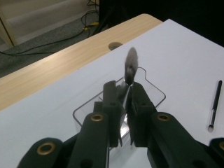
Q: Please compute the straight-line distance between the spot at (x=31, y=16) and the spot at (x=24, y=62). Answer in mm.
A: 504 mm.
Q: From the camera's point of view, is the spot at (x=24, y=62) or the spot at (x=201, y=59) farther away?
A: The spot at (x=24, y=62).
Q: What's the camera depth reading for the spot at (x=31, y=16) in mm?
A: 1430 mm.
